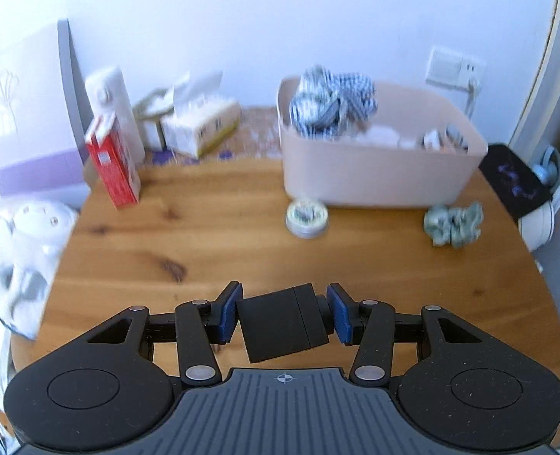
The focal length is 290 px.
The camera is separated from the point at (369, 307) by 10.3 cm.
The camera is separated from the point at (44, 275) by 40.9 cm.
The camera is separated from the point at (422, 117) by 45.2 cm.
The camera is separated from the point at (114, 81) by 33.4 cm.
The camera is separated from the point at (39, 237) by 41.3 cm.
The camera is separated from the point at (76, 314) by 28.0 cm.
